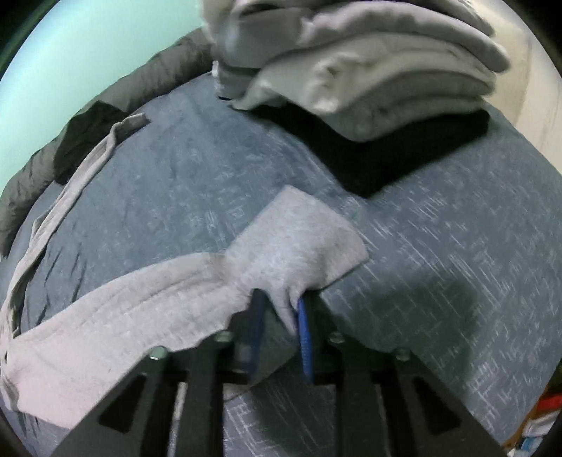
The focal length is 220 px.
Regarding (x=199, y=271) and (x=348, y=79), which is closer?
(x=348, y=79)

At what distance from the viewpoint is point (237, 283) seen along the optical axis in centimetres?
13.4

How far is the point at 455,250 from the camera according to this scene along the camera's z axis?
0.354 ft

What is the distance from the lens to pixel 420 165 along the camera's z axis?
15.4 centimetres

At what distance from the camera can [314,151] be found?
193 mm

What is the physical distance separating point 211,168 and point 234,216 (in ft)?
0.301

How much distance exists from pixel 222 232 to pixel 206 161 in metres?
0.124

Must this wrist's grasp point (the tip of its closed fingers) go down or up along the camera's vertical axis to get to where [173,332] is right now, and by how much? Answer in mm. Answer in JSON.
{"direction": "down", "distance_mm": 25}

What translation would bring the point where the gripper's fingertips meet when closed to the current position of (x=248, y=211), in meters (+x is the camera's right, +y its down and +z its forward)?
(-0.028, -0.061, 0.047)

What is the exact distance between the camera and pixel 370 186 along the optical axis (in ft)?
0.510

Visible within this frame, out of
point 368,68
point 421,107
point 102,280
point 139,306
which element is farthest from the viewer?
point 102,280

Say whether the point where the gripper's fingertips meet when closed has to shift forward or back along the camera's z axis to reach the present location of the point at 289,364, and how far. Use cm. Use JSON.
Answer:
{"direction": "back", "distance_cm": 2.3}

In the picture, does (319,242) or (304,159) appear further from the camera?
(304,159)

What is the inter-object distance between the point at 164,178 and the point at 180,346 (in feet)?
0.735

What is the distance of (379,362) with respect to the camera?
0.213 feet

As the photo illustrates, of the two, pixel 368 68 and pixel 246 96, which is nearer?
pixel 368 68

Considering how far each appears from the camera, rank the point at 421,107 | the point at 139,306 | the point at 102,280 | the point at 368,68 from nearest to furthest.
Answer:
the point at 368,68 → the point at 421,107 → the point at 139,306 → the point at 102,280

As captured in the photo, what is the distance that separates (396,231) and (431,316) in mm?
60

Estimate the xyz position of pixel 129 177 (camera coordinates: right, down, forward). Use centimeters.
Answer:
(-26.2, -10.9, 29.5)

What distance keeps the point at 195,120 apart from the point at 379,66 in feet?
1.235

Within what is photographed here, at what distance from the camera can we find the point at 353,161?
0.173 m

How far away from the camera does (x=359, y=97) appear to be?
0.300 feet

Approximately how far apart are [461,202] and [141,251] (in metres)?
0.298

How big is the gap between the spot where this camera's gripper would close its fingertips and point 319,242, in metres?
0.042

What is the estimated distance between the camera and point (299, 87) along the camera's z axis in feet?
0.289

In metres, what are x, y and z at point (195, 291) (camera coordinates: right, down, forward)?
(-0.058, 0.034, 0.136)

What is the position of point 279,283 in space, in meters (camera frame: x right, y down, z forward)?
(-0.001, 0.024, 0.120)
